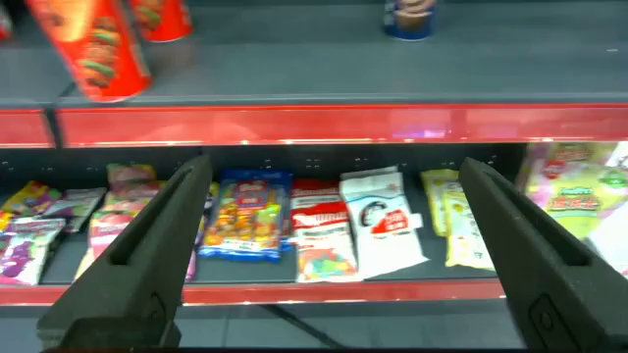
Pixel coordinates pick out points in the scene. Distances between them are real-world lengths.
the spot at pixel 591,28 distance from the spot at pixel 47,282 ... 100 cm
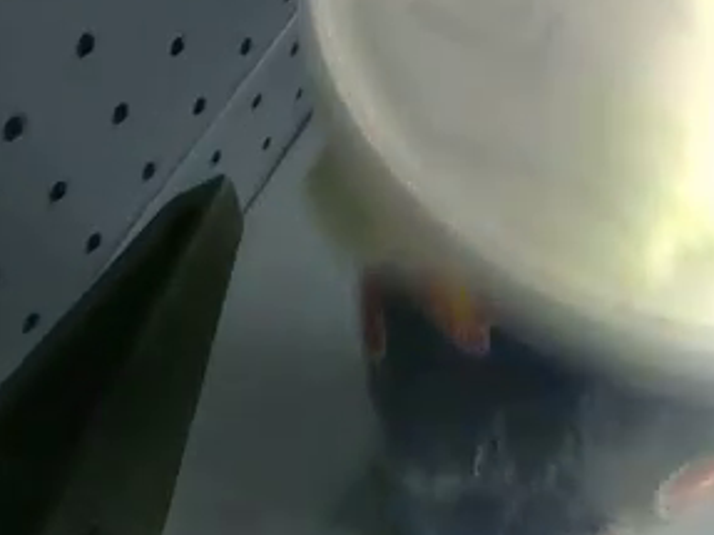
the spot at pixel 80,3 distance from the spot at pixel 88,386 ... 13 cm
